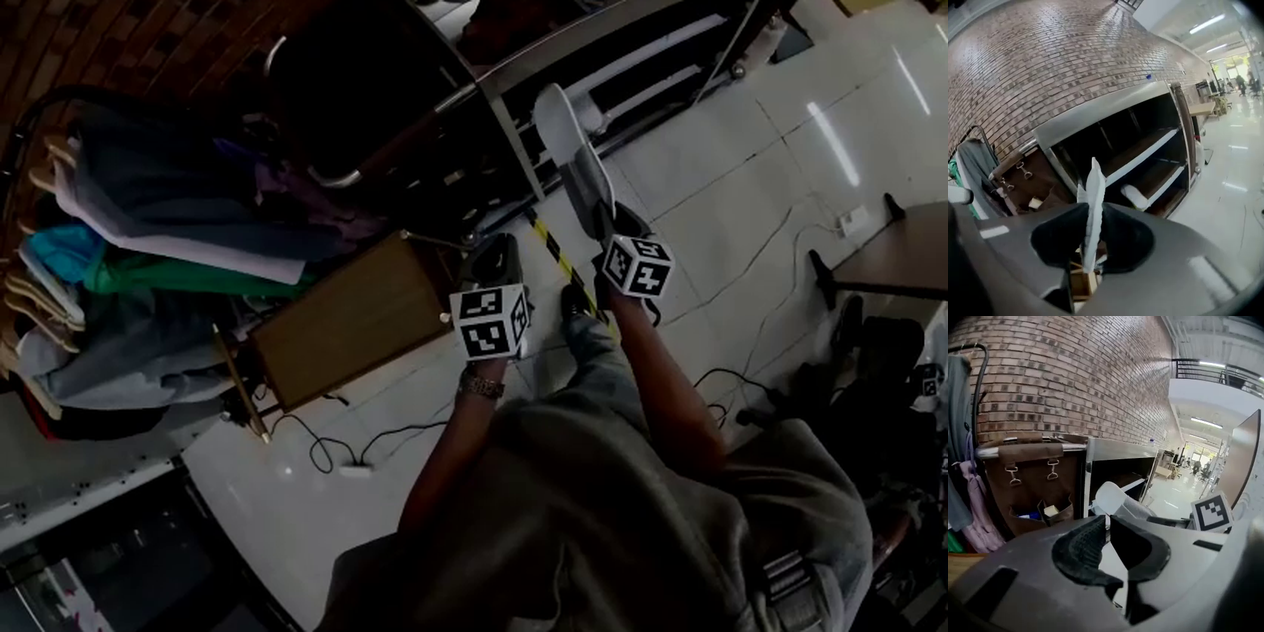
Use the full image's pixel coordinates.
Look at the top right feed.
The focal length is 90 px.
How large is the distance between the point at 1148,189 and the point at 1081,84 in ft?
3.518

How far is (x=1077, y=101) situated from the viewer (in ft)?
2.458

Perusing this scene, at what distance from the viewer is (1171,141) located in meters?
0.680

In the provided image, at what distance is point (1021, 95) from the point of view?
54.2 centimetres

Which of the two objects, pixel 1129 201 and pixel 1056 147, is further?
pixel 1129 201

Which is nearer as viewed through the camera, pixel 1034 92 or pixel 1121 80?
pixel 1034 92

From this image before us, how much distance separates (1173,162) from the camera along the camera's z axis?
0.731 m

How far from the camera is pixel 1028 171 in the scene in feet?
0.889

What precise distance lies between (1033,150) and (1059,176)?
0.134 meters

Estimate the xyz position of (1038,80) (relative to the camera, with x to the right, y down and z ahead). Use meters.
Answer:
(-0.608, -0.731, 0.577)

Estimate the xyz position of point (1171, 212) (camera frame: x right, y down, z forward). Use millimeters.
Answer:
(560, 458, 648)

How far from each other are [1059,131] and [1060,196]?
0.793 feet

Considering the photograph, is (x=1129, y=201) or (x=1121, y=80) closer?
(x=1129, y=201)

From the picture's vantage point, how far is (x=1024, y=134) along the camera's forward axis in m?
0.617

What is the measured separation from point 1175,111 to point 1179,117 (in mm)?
47

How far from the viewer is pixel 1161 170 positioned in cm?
71.4

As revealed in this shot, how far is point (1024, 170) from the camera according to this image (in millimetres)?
260
